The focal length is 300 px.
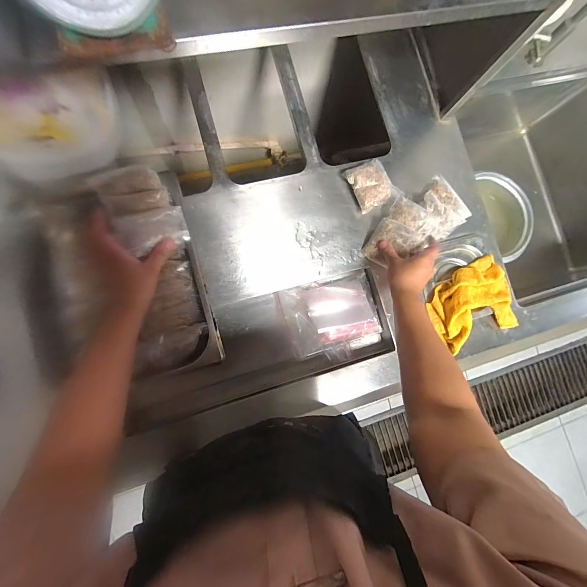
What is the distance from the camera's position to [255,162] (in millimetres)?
1200

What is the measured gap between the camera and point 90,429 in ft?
1.029

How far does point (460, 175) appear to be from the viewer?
0.634 metres

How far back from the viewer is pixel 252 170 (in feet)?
4.040

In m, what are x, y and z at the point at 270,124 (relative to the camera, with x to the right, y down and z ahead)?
(-0.078, -0.583, 1.044)

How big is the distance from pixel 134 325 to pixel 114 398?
0.101 metres

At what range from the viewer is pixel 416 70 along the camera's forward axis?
64.1 cm

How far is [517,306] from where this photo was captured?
63.3cm

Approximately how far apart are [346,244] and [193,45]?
14.82 inches

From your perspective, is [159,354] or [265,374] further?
[265,374]

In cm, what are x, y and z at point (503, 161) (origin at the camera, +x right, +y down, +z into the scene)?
(76.6, -48.2, 110.6)

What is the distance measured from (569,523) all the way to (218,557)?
9.57 inches

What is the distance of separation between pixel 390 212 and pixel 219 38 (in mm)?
384

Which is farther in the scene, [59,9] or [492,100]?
[492,100]

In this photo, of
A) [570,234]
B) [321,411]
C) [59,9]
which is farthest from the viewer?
[570,234]

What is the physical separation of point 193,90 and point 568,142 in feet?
3.598

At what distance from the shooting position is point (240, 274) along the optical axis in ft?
1.814

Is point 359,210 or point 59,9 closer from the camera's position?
point 59,9

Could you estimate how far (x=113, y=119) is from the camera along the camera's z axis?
0.531 metres

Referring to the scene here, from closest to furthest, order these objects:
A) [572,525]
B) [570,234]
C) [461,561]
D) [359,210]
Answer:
[461,561] < [572,525] < [359,210] < [570,234]

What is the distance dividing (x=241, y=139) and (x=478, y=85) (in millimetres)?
718

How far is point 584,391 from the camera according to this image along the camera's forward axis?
1.598m

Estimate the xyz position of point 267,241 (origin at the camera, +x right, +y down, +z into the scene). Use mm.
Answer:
(-49, -98, 577)
